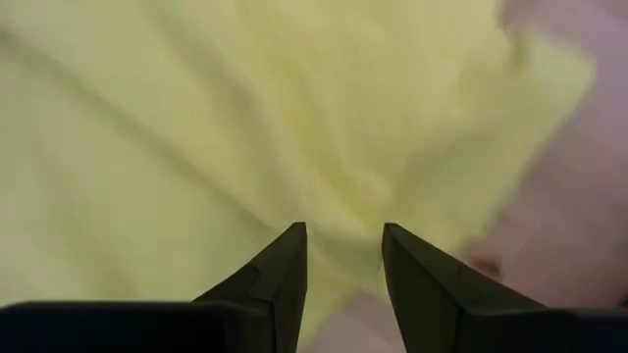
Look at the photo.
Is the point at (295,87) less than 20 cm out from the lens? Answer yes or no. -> Yes.
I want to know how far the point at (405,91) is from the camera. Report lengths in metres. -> Roughly 0.147 m.
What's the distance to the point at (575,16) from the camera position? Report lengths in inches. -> Roughly 5.6 in.
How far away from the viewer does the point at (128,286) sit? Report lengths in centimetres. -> Roughly 15.8 cm.
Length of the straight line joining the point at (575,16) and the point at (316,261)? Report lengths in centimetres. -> Roughly 16.1 cm.
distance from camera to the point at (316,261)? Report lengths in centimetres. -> Roughly 15.0 cm.
